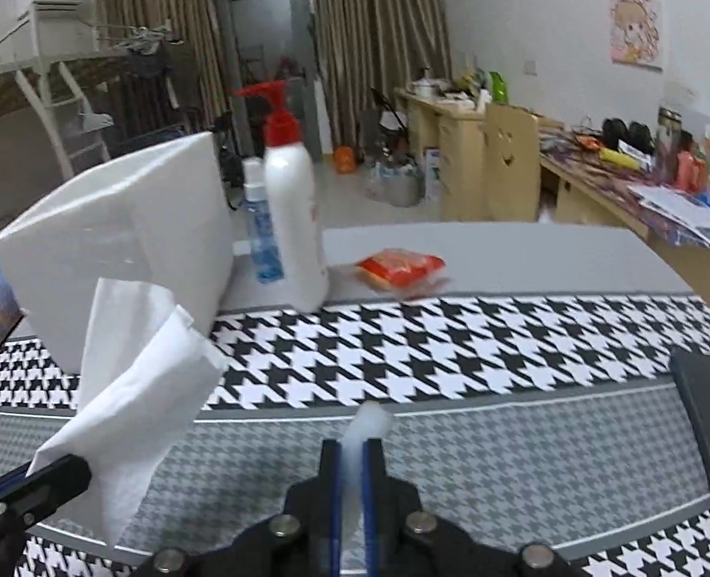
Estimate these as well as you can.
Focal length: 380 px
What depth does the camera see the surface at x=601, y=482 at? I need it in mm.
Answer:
It's 171 mm away.
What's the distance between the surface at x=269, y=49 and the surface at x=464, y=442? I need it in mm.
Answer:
About 3891 mm.
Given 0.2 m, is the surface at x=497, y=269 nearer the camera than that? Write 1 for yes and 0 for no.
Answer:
0
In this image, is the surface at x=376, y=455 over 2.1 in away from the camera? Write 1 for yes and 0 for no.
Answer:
1
